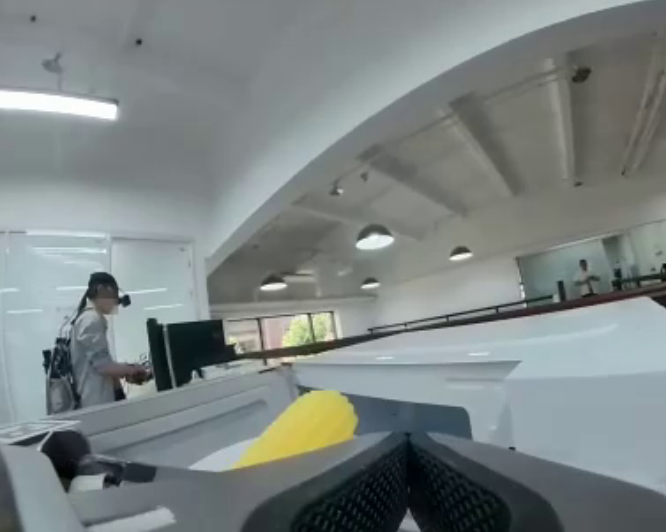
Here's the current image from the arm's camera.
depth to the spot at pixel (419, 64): 4 ft
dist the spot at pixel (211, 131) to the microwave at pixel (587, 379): 12 ft
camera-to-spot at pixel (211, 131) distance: 10 ft
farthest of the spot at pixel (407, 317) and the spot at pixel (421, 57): The spot at pixel (407, 317)
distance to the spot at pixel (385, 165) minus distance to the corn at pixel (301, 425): 11 ft
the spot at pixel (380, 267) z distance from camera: 17 ft
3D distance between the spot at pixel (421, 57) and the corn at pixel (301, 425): 5 ft
